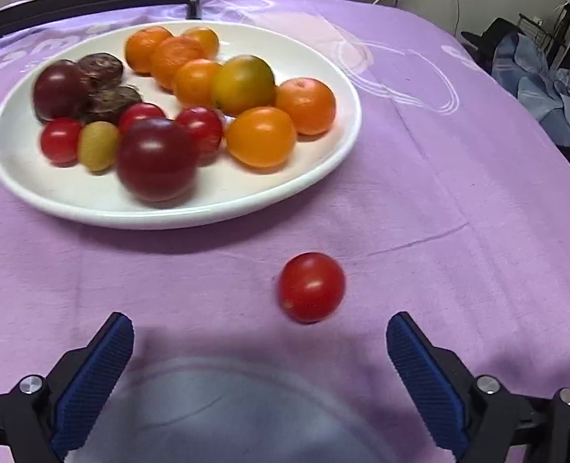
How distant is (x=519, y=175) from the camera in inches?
9.90

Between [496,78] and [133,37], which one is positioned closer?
[133,37]

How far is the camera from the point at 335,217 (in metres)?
0.189

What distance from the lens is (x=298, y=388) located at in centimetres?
12.8

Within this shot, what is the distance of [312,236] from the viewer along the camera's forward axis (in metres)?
0.177

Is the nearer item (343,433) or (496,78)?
(343,433)

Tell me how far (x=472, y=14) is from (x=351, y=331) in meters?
1.378

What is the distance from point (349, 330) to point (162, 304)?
3.43 inches

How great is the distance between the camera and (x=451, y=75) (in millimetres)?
343

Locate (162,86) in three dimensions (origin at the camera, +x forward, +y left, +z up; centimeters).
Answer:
(23.3, 9.7, 11.6)

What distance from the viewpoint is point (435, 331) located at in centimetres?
15.5

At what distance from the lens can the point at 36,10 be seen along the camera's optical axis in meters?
0.261

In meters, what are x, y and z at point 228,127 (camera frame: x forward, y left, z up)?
(0.174, 0.031, 0.058)

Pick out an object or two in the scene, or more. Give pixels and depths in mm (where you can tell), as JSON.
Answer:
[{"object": "loose red tomato", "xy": [312, 287], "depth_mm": 135}, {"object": "white oval plate", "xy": [264, 187]}]

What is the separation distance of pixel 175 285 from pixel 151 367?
0.134 ft

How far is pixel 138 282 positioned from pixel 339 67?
0.893ft

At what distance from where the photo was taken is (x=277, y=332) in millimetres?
142

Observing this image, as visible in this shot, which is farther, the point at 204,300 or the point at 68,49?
the point at 68,49
